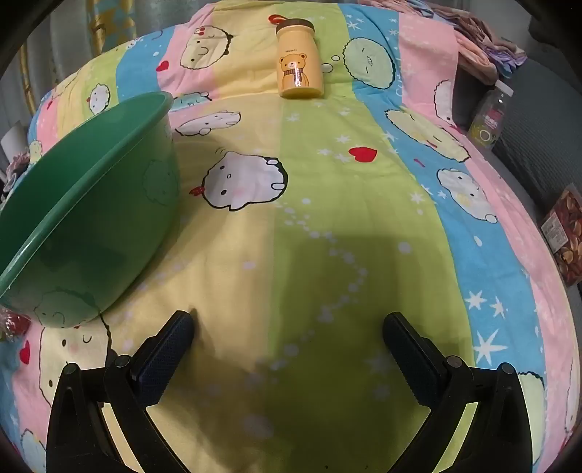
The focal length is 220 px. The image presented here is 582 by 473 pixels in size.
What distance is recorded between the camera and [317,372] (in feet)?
0.29

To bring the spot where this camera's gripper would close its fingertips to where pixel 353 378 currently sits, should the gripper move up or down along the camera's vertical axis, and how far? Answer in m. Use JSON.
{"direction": "down", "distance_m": 0.023}

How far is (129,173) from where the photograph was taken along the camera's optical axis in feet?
0.26

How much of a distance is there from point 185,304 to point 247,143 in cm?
15.9

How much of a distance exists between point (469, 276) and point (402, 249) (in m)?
0.06

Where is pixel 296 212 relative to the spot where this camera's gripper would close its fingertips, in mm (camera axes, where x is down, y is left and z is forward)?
(-60, -4, 14)

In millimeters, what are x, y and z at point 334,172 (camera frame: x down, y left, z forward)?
(-61, -36, 171)

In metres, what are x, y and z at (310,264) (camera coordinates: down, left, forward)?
(0.008, -0.012, 0.122)

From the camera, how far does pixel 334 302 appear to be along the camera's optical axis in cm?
11.0

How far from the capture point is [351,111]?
26.0 centimetres

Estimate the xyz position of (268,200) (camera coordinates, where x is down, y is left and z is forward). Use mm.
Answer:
(-33, 14, 149)

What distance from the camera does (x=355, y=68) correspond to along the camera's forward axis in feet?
0.95

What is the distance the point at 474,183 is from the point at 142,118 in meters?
0.36

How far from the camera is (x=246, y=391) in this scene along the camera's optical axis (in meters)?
0.08

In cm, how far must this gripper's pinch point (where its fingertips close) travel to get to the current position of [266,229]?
5.1

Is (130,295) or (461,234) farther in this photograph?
(461,234)

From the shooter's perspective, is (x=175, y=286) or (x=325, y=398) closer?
(x=325, y=398)

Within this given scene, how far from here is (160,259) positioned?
0.406 feet

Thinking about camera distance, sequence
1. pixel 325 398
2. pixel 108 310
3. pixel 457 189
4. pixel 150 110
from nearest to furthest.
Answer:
pixel 325 398 < pixel 108 310 < pixel 150 110 < pixel 457 189

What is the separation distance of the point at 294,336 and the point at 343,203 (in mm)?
95

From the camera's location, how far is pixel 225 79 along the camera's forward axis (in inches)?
11.91

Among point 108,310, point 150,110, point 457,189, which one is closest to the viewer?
point 108,310

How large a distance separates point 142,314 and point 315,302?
0.10 m

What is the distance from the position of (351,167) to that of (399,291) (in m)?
0.11

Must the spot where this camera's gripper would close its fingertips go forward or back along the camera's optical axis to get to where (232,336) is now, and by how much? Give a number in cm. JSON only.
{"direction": "back", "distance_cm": 3.0}

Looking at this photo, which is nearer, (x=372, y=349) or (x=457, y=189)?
(x=372, y=349)

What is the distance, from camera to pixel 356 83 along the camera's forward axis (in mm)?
310
